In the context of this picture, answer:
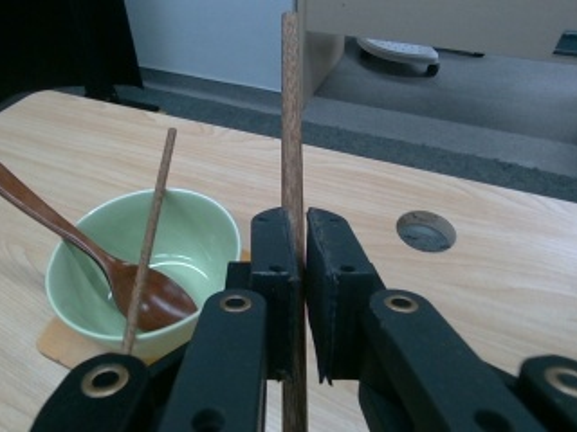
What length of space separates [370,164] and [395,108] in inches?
52.04

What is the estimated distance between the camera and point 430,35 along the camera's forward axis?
1286mm

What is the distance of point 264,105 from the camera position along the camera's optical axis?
1644 millimetres

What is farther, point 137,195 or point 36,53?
point 36,53

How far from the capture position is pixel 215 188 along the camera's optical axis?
1.273 feet

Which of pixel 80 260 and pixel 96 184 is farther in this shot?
pixel 96 184

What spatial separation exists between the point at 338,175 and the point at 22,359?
12.25 inches

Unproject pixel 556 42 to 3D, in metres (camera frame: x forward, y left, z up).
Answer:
(1.174, -0.768, 0.501)

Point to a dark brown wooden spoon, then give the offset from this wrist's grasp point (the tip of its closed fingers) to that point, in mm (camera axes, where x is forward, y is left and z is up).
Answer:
(62, 231), offset (133, 149, -2)

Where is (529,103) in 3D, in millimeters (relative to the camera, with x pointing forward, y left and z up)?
(1656, -978, 460)

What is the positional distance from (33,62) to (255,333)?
163.9 cm

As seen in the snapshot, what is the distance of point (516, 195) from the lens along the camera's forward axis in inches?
15.08

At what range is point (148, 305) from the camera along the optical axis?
0.819 ft

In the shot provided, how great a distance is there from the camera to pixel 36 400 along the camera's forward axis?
24.1cm

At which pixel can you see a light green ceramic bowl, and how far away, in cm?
[197,242], 29.3 cm

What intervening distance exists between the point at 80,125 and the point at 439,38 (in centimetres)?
119.0

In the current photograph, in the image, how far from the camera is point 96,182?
39.3 cm

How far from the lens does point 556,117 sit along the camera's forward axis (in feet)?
5.17
